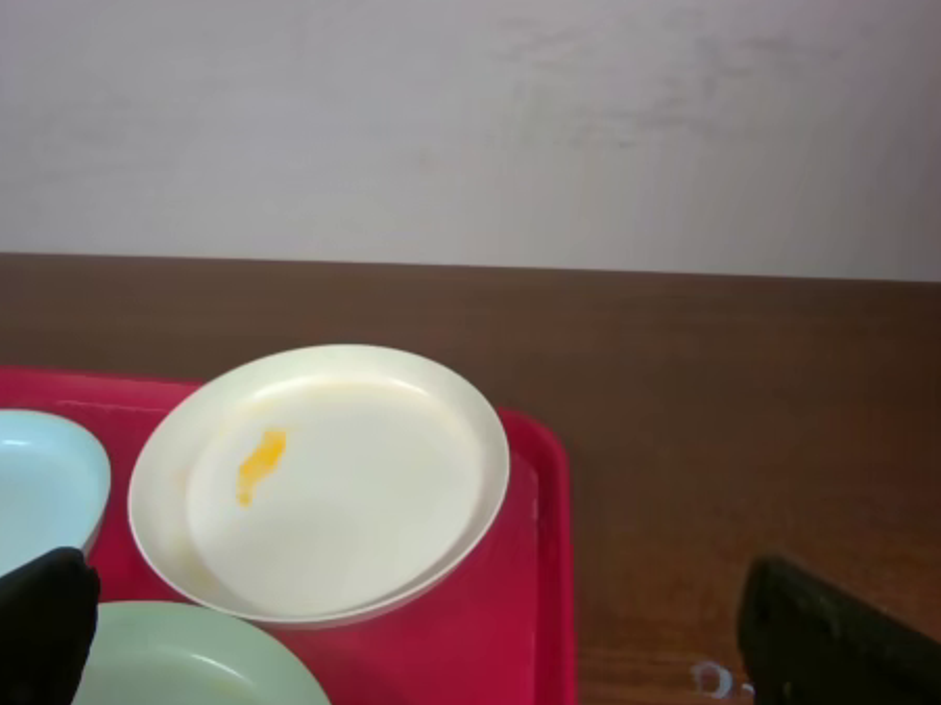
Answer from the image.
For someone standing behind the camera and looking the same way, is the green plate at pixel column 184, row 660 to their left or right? left
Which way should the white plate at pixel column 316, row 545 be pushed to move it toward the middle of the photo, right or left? right
